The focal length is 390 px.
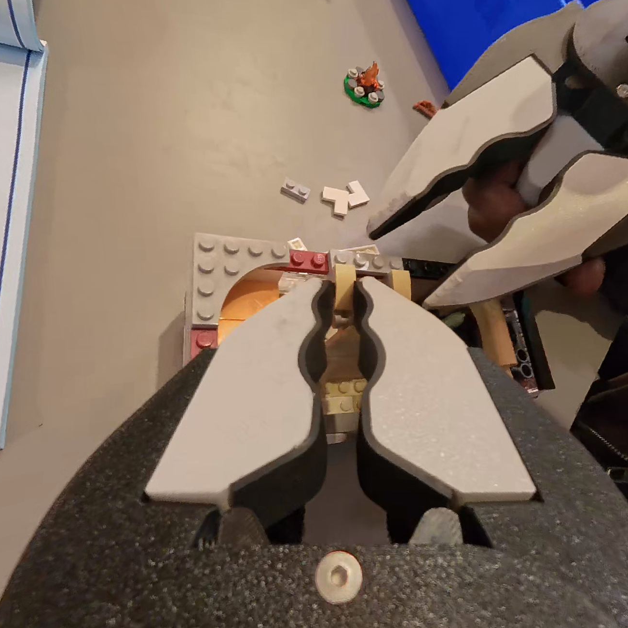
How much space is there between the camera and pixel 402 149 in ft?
0.939

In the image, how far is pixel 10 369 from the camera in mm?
156

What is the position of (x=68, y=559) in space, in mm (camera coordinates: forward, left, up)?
(58, 34, -35)

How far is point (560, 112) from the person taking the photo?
0.153 m

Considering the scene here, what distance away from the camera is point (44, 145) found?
0.194 metres

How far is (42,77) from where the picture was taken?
203 millimetres

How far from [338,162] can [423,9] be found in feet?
0.706

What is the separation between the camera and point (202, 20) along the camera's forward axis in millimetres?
261

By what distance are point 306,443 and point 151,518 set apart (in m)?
0.027

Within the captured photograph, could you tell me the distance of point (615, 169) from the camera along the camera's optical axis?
0.437 ft

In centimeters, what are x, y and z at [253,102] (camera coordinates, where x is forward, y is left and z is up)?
(25.1, 3.6, 13.5)

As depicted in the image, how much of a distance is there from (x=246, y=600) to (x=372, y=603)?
0.015 m

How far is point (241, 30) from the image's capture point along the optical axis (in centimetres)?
27.1

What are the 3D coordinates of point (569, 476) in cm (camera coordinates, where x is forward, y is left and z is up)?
(6.3, -4.4, -2.8)

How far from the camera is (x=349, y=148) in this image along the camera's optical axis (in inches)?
10.50

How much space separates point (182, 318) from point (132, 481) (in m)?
0.124
